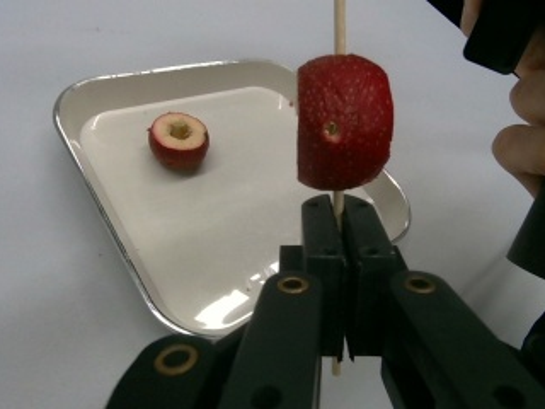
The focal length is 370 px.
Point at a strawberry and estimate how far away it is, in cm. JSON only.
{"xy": [344, 106], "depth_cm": 8.0}
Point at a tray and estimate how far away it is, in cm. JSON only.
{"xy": [201, 225], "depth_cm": 17.7}
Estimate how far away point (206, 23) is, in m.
0.284
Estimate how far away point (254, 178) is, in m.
0.206
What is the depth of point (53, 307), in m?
0.138
